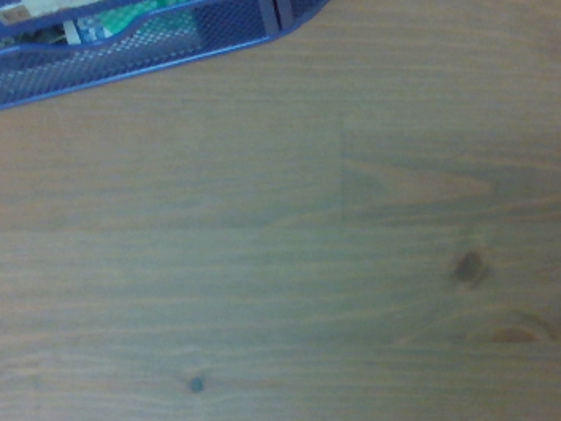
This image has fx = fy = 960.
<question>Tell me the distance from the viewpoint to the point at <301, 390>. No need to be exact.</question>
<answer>37 cm</answer>
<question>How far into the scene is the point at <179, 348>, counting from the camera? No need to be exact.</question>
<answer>37 cm</answer>
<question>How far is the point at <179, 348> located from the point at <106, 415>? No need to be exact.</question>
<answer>4 cm</answer>
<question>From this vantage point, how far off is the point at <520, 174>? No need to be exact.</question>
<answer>37 cm</answer>
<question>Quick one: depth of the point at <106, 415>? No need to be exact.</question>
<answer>37 cm</answer>
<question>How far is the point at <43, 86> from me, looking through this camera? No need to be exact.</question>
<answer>37 cm</answer>
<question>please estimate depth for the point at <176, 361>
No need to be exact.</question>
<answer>37 cm</answer>
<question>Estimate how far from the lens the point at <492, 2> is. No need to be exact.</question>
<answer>38 cm</answer>
